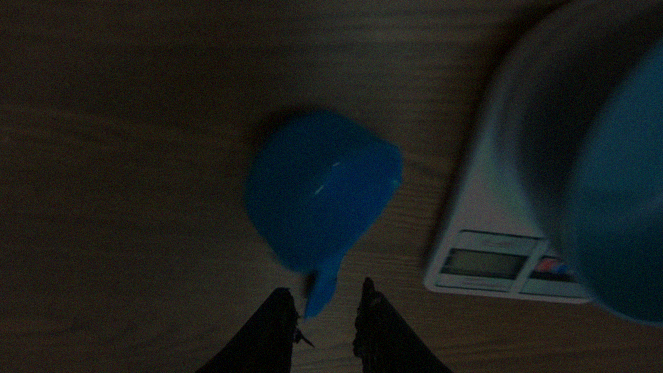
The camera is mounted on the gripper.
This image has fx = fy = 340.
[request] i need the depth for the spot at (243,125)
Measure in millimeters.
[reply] 213 mm
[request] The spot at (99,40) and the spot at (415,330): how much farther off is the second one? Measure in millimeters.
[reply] 107 mm
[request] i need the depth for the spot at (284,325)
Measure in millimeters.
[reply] 85 mm
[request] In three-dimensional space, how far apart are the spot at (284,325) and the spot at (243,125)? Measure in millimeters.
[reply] 154 mm
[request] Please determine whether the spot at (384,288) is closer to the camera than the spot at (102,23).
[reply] no
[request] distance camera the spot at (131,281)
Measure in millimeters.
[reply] 247 mm
